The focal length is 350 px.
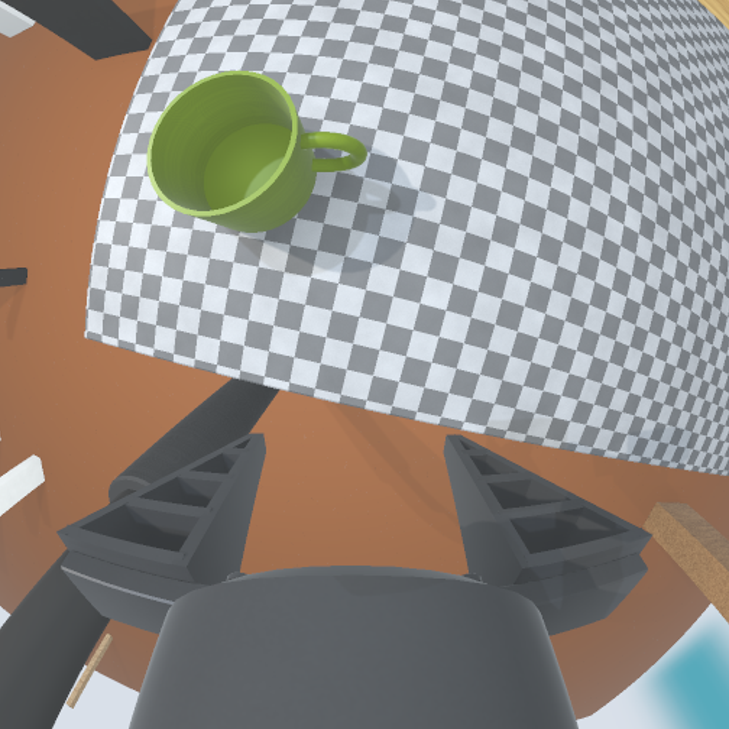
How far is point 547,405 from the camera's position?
0.28m

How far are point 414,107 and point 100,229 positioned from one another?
28.4 centimetres

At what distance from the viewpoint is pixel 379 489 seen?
133.3cm

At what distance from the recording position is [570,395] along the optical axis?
276 mm

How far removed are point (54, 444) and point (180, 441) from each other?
1.72 metres

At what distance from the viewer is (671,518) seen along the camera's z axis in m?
1.25

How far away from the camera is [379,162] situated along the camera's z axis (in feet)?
0.76

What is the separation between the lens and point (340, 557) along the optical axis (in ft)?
4.67

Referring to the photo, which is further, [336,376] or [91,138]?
[91,138]

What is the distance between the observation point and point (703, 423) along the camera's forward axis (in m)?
0.29

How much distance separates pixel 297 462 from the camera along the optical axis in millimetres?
1302

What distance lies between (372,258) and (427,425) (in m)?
1.08

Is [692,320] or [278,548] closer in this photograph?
[692,320]

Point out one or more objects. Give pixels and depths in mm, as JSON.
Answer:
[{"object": "mug", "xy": [240, 154], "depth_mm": 225}]

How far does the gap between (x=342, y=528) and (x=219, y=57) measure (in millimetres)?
1516

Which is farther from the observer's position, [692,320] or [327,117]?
[692,320]

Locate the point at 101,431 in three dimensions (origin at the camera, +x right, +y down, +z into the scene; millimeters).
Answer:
(-1192, 302, 1281)

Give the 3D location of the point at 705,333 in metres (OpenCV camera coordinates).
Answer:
(0.376, -0.036, 0.262)
